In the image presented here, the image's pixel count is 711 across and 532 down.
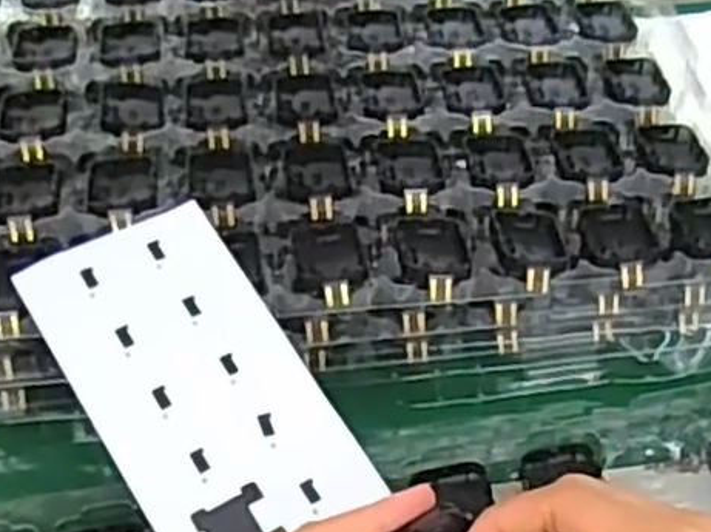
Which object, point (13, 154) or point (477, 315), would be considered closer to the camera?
point (477, 315)

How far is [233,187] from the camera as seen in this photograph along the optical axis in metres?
0.524

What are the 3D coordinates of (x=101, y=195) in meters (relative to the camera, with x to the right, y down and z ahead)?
(-0.121, -0.032, 0.519)

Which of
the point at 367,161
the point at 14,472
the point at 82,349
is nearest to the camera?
the point at 82,349

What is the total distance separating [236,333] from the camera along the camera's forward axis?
0.443 m

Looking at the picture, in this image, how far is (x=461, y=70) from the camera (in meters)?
0.600

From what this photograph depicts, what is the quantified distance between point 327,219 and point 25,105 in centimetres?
18.6

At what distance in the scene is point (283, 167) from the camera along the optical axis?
53.6cm

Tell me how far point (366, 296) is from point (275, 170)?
97 mm

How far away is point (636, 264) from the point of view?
47.8 cm

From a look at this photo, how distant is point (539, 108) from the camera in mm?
574

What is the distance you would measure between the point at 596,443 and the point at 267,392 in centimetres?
14.0

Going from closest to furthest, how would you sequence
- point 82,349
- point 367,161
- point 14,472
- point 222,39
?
point 82,349, point 14,472, point 367,161, point 222,39

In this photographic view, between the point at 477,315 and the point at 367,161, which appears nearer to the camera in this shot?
the point at 477,315

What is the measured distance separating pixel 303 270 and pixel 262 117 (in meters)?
0.121

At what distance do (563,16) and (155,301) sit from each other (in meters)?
0.331

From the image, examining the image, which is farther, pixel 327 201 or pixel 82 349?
pixel 327 201

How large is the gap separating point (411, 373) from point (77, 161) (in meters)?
0.198

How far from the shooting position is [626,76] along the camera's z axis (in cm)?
59.8

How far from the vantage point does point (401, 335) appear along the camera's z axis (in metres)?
0.485

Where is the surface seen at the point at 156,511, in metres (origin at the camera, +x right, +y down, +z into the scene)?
(-0.076, 0.094, 0.395)

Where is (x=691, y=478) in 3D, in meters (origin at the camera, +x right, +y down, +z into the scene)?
(0.146, 0.092, 0.436)

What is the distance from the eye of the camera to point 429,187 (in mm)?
525
